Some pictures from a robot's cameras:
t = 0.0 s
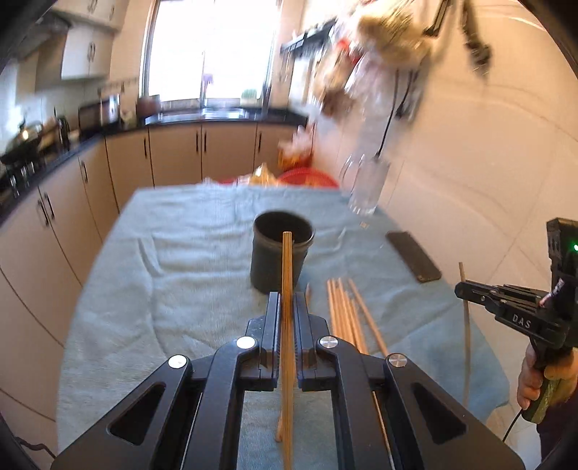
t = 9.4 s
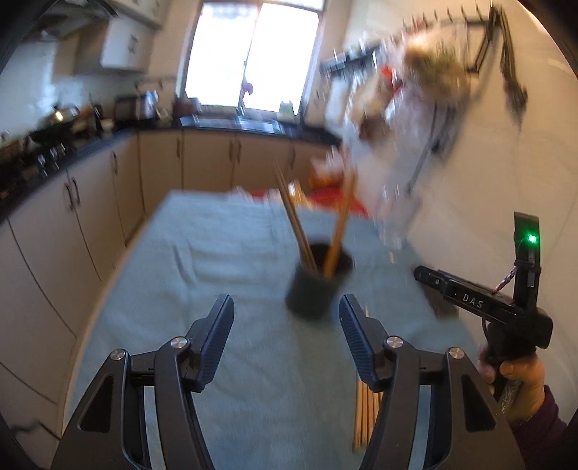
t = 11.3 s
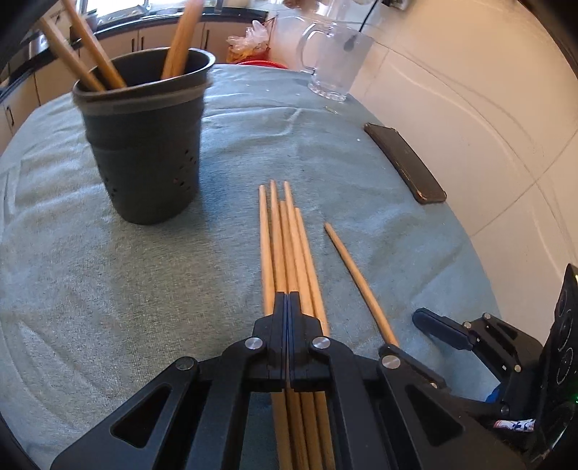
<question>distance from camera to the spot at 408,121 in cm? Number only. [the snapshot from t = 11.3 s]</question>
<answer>40.2</answer>
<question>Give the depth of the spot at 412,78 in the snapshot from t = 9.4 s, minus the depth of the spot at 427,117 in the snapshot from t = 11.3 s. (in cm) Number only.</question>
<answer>10.8</answer>
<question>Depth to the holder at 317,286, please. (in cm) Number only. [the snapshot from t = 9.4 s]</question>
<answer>28.1</answer>
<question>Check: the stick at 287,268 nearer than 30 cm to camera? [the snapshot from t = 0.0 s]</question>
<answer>yes</answer>
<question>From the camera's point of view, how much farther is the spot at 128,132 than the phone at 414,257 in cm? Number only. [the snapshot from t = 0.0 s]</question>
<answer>61.2</answer>
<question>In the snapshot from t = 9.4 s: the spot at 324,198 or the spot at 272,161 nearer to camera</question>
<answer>spot at 324,198</answer>
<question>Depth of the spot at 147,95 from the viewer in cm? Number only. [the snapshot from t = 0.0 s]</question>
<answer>118.4</answer>
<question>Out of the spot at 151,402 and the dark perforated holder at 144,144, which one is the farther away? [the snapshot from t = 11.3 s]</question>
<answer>dark perforated holder at 144,144</answer>
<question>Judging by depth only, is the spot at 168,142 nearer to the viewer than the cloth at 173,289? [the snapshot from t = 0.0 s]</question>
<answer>no</answer>
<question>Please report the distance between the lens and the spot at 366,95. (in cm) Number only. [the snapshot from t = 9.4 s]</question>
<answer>88.8</answer>
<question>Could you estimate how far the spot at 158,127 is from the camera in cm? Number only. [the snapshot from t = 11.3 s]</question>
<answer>8.1</answer>
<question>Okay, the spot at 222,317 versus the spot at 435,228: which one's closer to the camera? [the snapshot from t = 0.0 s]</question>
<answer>spot at 222,317</answer>
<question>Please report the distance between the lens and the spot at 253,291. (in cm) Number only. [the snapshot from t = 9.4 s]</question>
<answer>35.5</answer>
